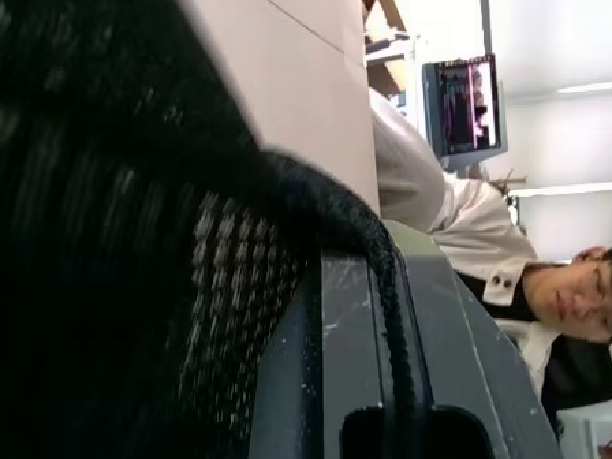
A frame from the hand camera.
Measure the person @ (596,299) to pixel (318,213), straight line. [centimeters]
97.0 cm
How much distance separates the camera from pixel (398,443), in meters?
0.056 m
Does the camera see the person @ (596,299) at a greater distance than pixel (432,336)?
Yes
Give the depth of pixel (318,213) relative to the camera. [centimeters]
7.7 cm
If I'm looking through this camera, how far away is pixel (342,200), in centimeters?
7.6 cm
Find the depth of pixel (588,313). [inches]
36.4 in
